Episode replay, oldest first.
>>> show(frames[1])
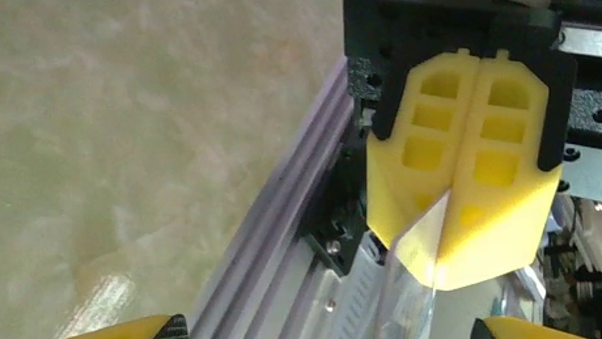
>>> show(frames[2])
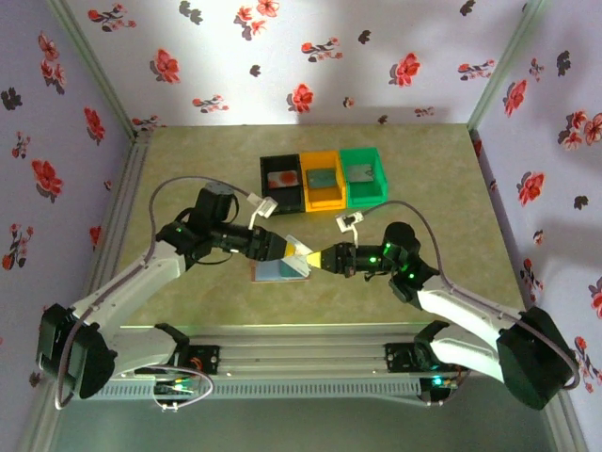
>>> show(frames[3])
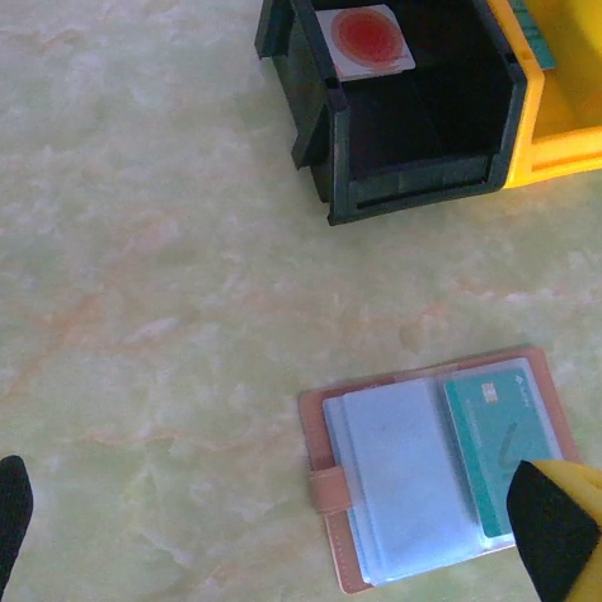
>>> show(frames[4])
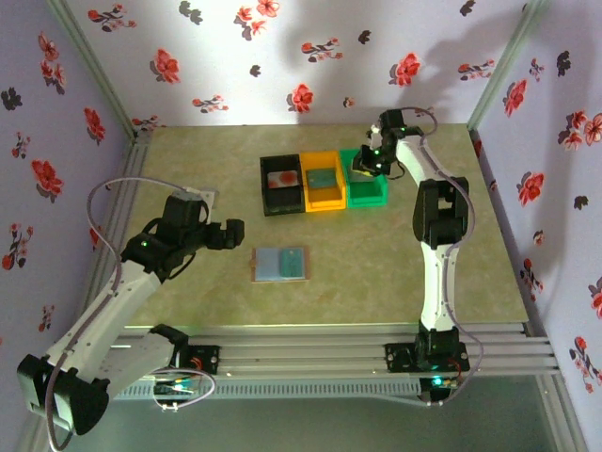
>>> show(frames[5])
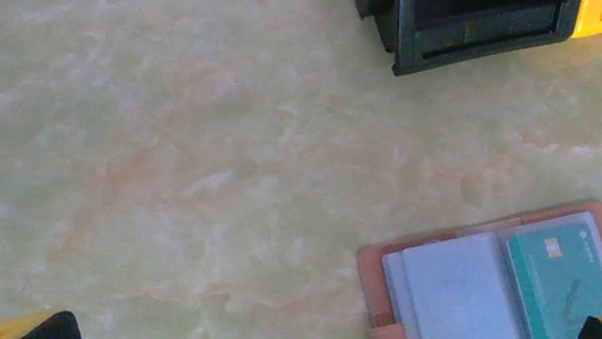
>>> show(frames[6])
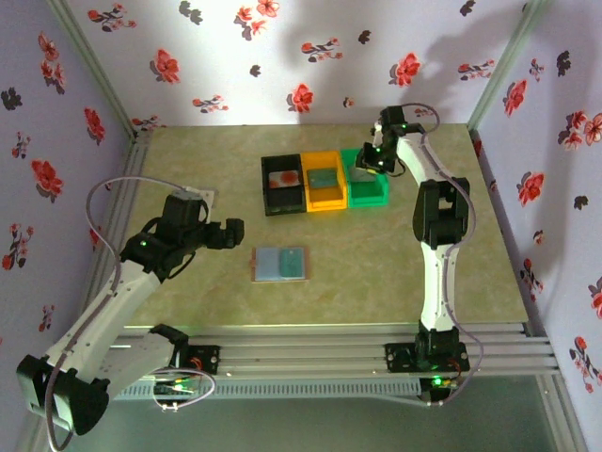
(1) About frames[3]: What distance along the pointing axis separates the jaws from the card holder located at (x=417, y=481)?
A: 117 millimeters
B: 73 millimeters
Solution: A
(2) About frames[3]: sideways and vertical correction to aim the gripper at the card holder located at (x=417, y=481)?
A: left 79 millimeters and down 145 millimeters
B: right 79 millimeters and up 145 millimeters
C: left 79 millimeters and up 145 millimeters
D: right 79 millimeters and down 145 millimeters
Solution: D
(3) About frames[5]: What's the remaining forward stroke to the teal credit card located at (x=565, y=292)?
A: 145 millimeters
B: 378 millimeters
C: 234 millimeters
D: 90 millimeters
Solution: A
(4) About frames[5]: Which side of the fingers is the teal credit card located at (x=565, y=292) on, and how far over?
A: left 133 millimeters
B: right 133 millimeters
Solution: B
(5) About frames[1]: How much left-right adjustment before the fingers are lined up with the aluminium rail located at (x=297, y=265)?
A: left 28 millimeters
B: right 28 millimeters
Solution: A
